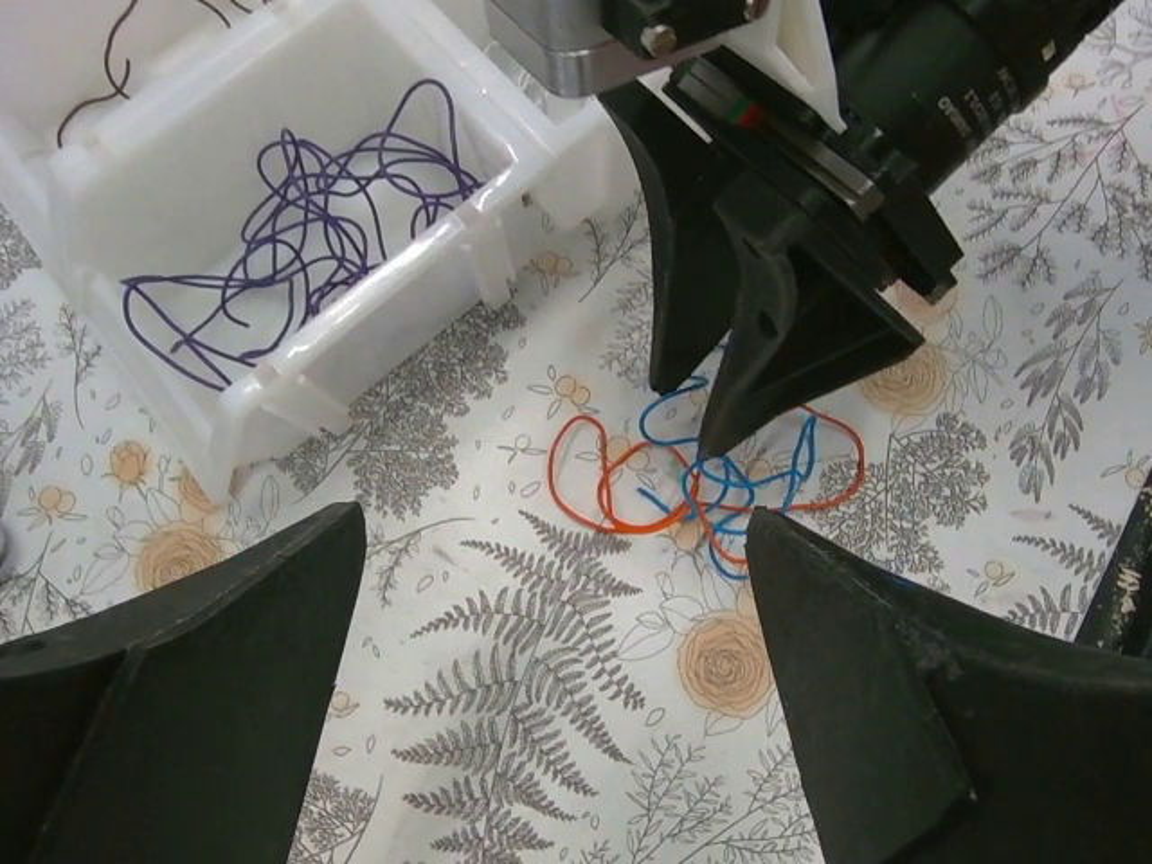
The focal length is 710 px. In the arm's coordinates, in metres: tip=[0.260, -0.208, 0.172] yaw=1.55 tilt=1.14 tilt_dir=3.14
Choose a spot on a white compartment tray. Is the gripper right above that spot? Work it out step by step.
White compartment tray: at (150, 188)
Spot straight below the gripper: (577, 574)
Offset right in the picture ≈ -0.167 m
Offset up in the picture ≈ 0.147 m
Picture right, in the arm's axes = (cos(yaw), sin(yaw)) = (cos(1.55), sin(1.55)) = (0.021, 1.000)
Picture up, in the arm's axes = (-sin(yaw), cos(yaw)) = (-1.000, 0.021)
Move = offset right × picture right + offset up × picture up = -0.167 × (0.021, 1.000) + 0.147 × (-1.000, 0.021) = (-0.151, -0.164) m
Goal = tip + move = (0.260, -0.208) + (-0.151, -0.164) = (0.109, -0.372) m
Distance to move = √((-0.151)² + (-0.164)²) = 0.223 m
Lined up (within 0.02 m)? 0.223 ≥ 0.02, so no
